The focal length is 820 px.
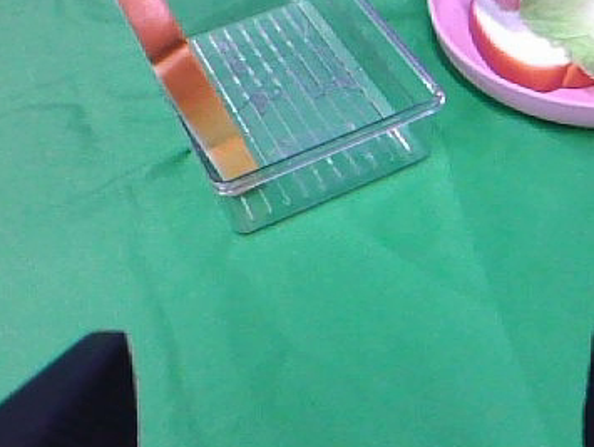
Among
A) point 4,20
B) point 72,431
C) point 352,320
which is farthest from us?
point 4,20

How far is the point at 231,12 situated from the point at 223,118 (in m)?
0.169

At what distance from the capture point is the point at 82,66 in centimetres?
55.0

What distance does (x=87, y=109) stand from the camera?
523 mm

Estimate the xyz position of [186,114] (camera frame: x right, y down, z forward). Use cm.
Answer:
(-5.4, -5.4, 40.8)

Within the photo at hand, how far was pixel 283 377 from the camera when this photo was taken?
0.396 metres

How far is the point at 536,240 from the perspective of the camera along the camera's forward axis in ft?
1.401

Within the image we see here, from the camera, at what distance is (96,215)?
0.470 meters

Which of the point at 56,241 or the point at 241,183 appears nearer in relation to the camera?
the point at 241,183

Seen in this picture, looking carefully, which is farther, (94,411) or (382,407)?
(382,407)

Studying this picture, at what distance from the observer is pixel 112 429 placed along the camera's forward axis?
0.113 m

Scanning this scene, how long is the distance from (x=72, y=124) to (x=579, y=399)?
1.089ft

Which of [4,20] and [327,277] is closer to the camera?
[327,277]

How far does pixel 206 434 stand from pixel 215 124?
148mm

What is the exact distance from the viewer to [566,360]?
0.384 metres

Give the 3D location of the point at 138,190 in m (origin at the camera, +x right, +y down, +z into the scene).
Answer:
(-0.090, -0.019, 0.478)

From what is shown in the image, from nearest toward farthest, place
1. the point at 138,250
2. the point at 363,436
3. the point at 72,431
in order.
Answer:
the point at 72,431, the point at 363,436, the point at 138,250

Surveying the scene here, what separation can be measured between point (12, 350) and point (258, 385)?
0.408 ft

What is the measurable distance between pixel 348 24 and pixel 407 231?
154mm

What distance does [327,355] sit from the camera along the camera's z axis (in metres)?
0.400

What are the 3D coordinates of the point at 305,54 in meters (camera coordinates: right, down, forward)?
(0.005, -0.110, 0.532)

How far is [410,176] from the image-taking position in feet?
1.515

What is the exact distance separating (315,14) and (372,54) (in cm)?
7.4
